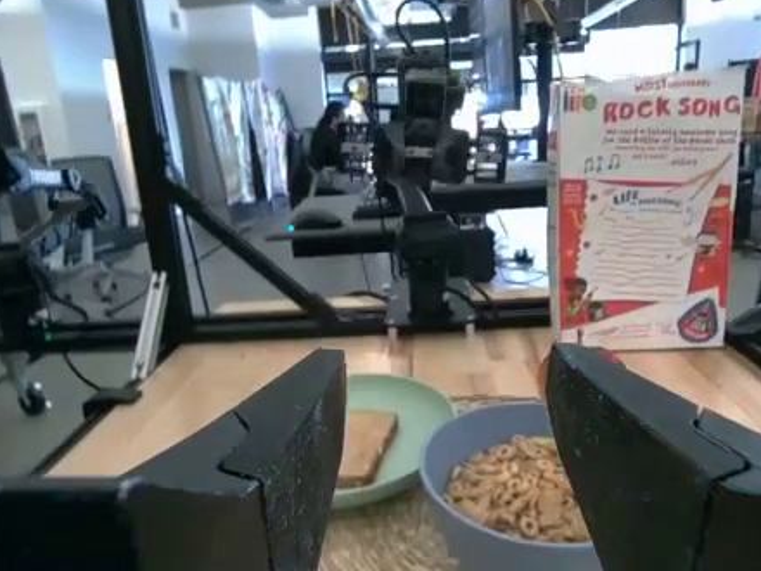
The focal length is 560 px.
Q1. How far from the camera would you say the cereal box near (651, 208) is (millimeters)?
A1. 636

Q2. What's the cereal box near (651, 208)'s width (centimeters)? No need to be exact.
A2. 20

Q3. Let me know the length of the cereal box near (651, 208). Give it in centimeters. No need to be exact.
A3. 31

